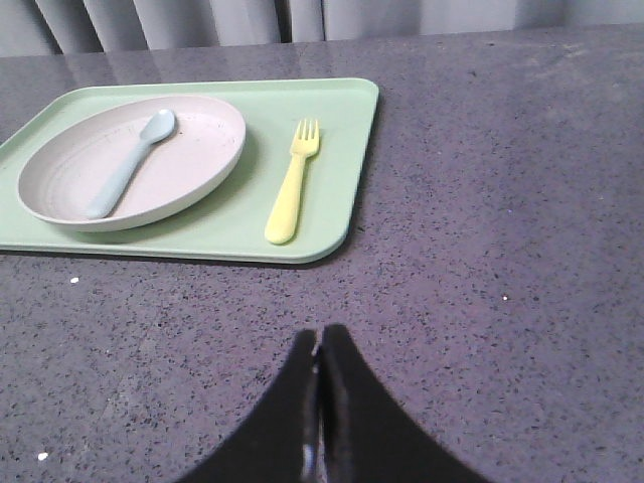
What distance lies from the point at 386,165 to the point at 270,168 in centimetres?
10.2

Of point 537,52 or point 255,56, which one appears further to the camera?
point 255,56

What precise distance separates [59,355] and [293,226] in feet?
0.57

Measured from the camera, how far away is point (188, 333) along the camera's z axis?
0.31m

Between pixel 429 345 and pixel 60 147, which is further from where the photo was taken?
pixel 60 147

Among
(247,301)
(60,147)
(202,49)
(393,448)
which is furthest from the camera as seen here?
(202,49)

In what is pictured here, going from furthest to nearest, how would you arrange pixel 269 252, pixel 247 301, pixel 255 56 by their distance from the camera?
pixel 255 56 > pixel 269 252 > pixel 247 301

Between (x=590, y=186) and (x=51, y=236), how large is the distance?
41.5 centimetres

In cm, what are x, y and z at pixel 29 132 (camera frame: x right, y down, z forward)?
(-31.1, -10.5, 53.8)

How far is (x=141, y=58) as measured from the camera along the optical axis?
676mm

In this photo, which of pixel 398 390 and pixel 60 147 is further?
pixel 60 147

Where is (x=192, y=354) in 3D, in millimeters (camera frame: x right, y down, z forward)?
(-76, 75, 300)

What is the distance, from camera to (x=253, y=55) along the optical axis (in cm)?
63.6

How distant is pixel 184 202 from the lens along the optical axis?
378mm

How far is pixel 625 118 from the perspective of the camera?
42.4cm

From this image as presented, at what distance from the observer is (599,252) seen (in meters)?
0.32

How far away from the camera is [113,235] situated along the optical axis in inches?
15.36

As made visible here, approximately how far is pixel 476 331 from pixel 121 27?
680mm

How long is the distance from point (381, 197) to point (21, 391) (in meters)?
0.27

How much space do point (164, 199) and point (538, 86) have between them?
0.37 metres

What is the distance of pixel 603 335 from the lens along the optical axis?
27.3 cm

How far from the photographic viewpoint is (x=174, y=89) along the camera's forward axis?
0.57 metres

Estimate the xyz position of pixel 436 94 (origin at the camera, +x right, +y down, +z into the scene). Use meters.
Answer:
(0.118, -0.136, 0.500)
